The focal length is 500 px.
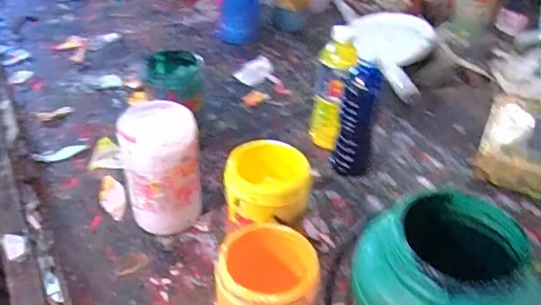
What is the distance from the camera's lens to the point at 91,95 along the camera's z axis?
932 millimetres

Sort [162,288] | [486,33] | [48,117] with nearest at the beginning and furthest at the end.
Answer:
[162,288], [48,117], [486,33]

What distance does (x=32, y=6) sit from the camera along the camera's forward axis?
118.7 centimetres

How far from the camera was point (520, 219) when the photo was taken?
71.6 centimetres

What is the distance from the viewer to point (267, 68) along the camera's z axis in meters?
1.049

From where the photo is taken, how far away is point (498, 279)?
38.6 cm

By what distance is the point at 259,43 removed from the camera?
3.649 ft

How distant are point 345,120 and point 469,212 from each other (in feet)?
1.012

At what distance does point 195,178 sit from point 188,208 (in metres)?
0.058

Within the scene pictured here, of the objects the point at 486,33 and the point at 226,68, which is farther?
the point at 486,33

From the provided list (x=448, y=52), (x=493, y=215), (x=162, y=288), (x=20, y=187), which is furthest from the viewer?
(x=448, y=52)

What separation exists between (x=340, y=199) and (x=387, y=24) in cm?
47.1

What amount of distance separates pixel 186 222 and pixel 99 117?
1.061ft

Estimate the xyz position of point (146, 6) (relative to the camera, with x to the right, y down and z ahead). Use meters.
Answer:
(-0.312, -0.367, 1.251)

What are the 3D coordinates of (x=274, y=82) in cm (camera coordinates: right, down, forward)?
(0.8, -14.1, 100.0)

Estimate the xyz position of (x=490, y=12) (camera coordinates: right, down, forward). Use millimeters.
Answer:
(511, -325, 1155)

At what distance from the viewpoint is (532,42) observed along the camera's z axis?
1.095 meters

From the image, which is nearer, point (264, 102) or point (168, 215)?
point (168, 215)

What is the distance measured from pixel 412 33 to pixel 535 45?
288 mm

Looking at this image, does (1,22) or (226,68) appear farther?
(1,22)

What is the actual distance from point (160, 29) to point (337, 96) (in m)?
0.578

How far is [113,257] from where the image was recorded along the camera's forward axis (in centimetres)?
65.3

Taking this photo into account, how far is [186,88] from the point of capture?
76.0 centimetres
